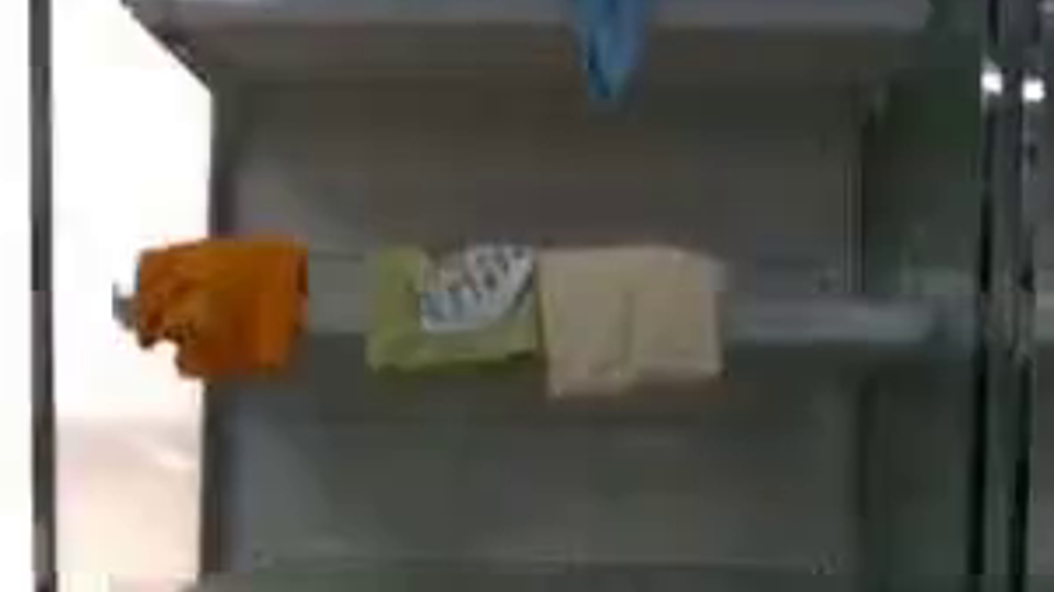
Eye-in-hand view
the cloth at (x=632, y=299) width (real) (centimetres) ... 18.3
